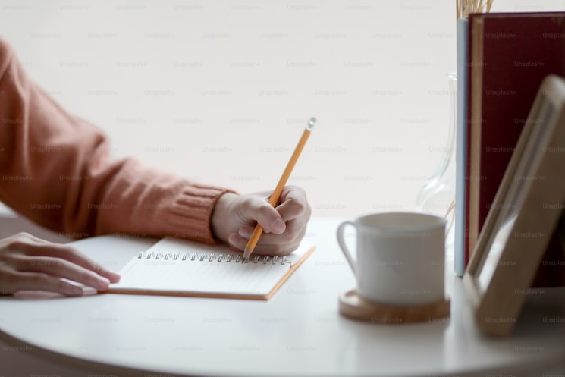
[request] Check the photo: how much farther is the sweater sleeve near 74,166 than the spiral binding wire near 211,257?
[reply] Approximately 22 cm.
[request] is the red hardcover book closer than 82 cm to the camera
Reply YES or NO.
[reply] NO.
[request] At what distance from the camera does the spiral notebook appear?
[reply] Approximately 115 cm.
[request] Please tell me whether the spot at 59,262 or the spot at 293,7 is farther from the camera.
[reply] The spot at 293,7.
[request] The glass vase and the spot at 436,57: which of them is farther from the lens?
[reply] The spot at 436,57.
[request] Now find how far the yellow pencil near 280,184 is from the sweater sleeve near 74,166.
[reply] Approximately 34 cm.
